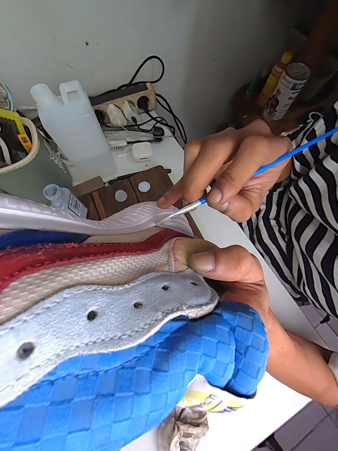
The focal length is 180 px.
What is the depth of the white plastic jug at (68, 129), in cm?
38.0
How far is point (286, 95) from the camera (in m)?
0.655
